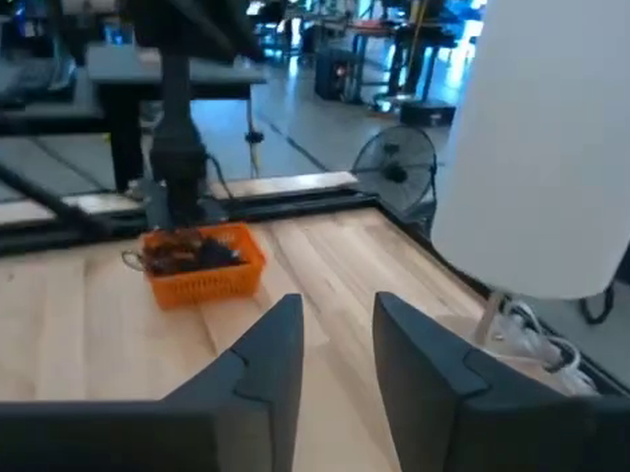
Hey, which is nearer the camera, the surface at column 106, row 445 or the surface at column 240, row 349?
surface at column 106, row 445

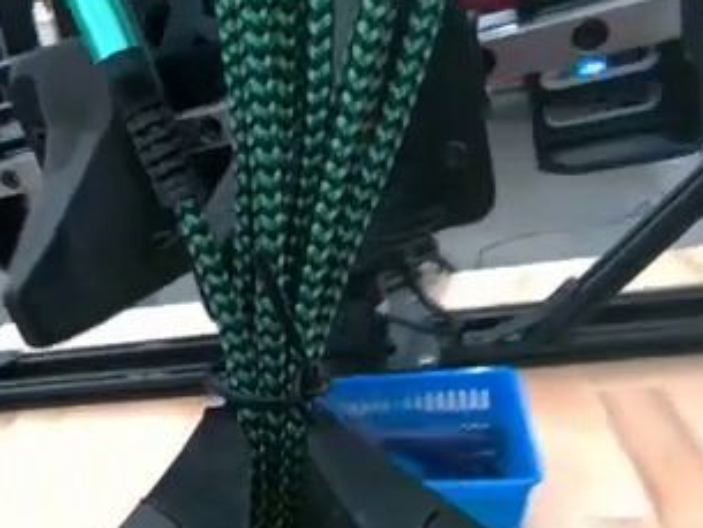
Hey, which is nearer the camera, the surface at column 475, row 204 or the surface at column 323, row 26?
surface at column 323, row 26

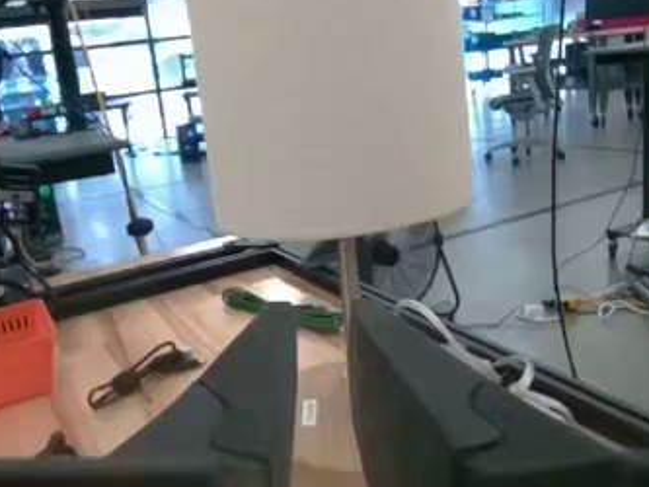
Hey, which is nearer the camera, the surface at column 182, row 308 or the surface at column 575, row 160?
surface at column 182, row 308

